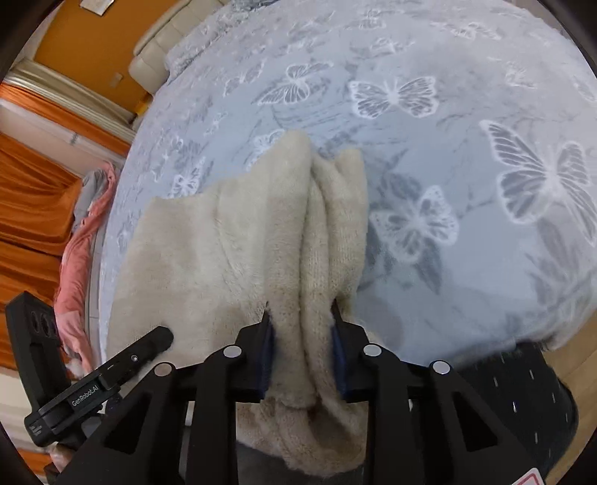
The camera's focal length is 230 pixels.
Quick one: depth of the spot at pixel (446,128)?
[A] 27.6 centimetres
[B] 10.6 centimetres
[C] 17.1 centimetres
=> [C]
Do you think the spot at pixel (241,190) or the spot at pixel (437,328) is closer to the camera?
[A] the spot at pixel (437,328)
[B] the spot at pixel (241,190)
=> [A]
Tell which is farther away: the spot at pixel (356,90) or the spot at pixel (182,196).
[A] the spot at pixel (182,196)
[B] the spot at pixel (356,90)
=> [A]
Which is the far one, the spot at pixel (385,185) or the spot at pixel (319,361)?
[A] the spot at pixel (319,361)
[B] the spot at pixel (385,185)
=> [B]
